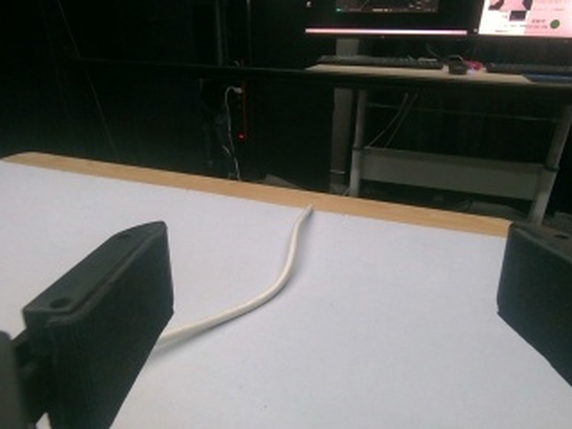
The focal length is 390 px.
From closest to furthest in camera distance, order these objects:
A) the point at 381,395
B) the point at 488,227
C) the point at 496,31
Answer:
the point at 381,395 < the point at 488,227 < the point at 496,31

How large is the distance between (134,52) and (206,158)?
0.57 metres

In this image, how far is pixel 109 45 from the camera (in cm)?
143.7

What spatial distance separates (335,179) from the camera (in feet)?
7.25

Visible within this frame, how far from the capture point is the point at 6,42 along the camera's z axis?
128.6 centimetres

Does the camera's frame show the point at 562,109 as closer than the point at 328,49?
Yes

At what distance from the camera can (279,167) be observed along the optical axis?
93.39 inches

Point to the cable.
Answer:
(270, 290)

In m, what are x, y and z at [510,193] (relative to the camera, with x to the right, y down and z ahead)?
(0.961, -0.088, 1.644)

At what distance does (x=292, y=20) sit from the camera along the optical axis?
2048mm

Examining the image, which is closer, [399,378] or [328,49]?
[399,378]

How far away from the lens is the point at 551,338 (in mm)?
76

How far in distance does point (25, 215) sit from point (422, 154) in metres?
1.62

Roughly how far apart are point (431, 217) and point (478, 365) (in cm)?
27.0

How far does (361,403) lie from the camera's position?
0.22 metres

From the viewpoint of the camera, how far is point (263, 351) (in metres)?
0.25

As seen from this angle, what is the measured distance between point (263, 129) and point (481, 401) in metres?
2.22

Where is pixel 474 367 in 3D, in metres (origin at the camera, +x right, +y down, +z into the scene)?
(0.118, 0.095, 0.239)
